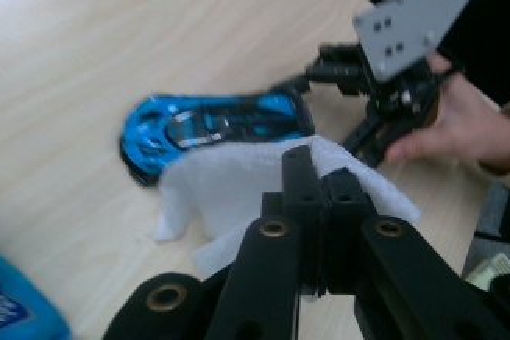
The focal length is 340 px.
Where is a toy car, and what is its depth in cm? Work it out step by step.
Position in the image: (175, 123)
Edges: (120, 150), (299, 93)
Size in pixels = sqrt((299 - 120)^2 + (150 - 93)^2) = 188 px
Real size: about 15.0 cm
Depth = focal length * real size / size in pixels = 340 * 15.0 / 188 = 27.1 cm
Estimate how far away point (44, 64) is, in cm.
26.5
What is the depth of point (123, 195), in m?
0.243
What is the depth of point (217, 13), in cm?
35.3
